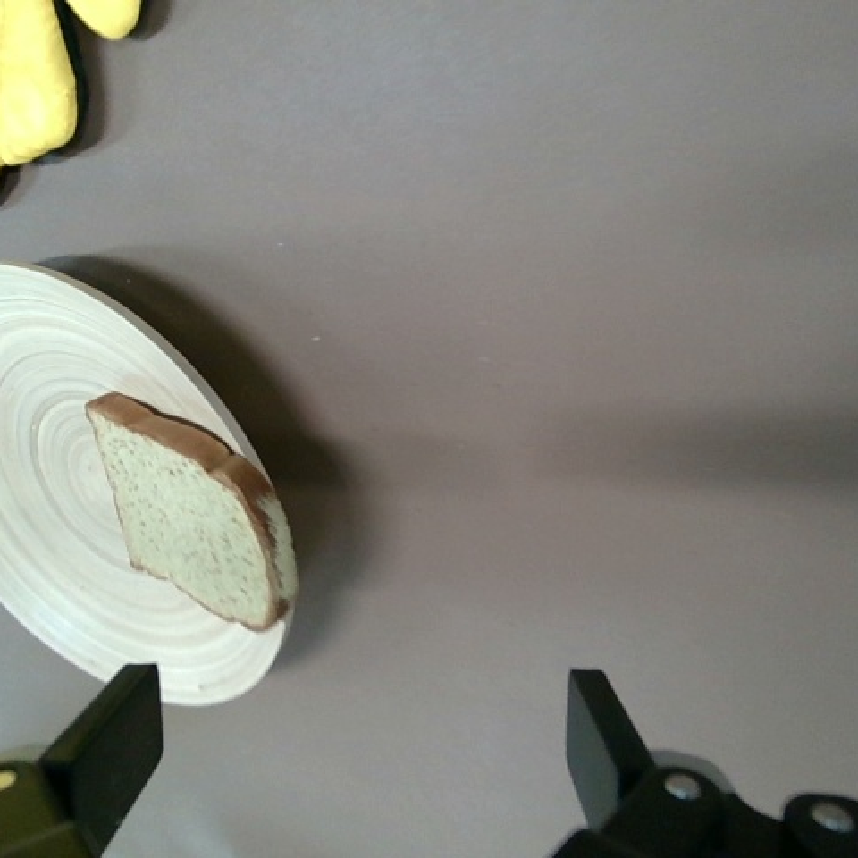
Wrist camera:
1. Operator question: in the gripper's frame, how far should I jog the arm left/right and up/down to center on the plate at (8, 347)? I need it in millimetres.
left 223 mm and up 81 mm
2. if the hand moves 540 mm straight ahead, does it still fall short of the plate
nope
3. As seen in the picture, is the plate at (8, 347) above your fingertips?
yep
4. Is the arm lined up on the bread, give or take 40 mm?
nope
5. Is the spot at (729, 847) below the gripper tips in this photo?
yep
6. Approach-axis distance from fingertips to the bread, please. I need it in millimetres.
approximately 183 mm
